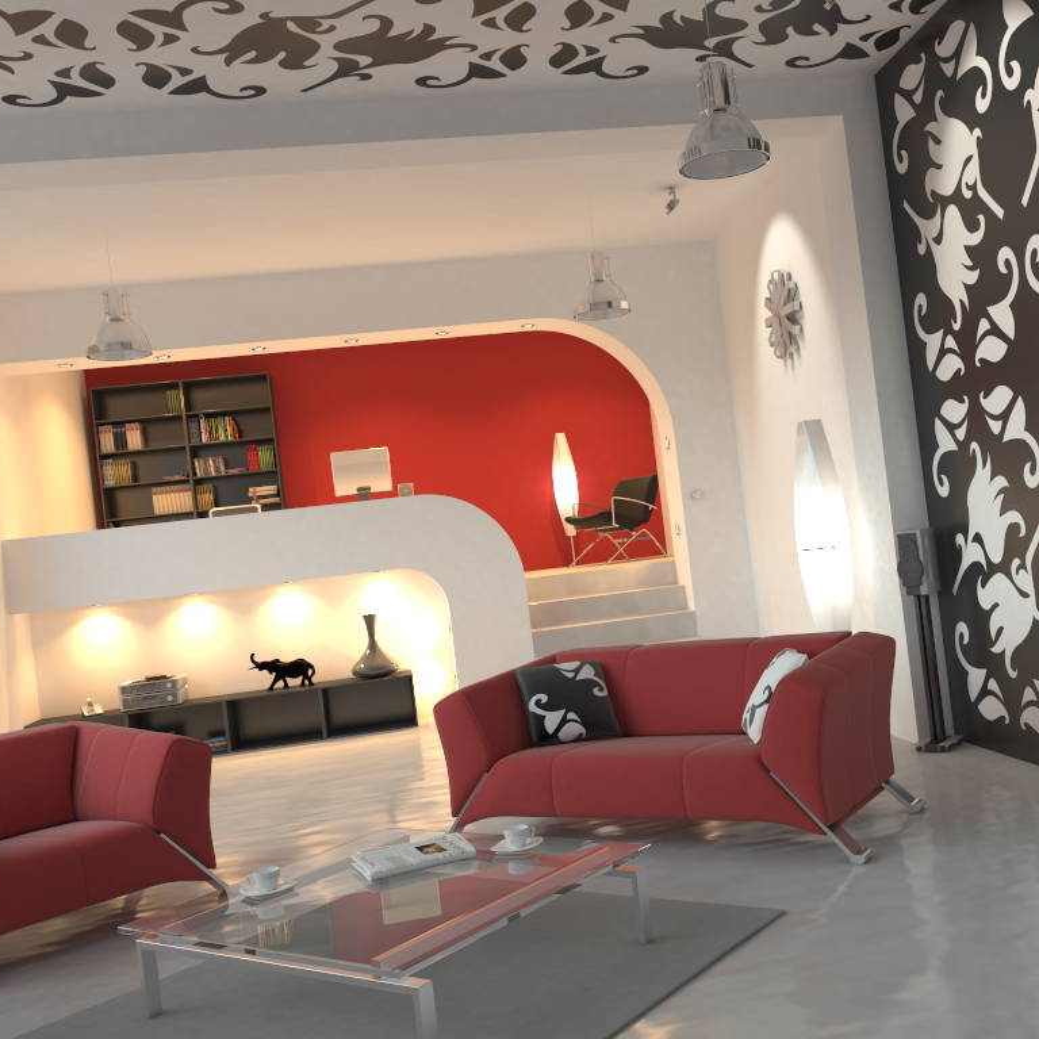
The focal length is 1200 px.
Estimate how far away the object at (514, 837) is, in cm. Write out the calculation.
Edges: (491, 849), (543, 838)
Actual span: about 17.3 cm
Span in the image = sqrt((543 - 491)^2 + (849 - 838)^2) = 53 px
Distance = focal length * actual span / span in the image = 1200 * 17.3 / 53 = 391.7 cm
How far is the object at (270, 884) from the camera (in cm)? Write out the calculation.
Edges: (242, 895), (294, 881)
Actual span: about 16.3 cm
Span in the image = sqrt((294 - 242)^2 + (895 - 881)^2) = 54 px
Distance = focal length * actual span / span in the image = 1200 * 16.3 / 54 = 362.2 cm
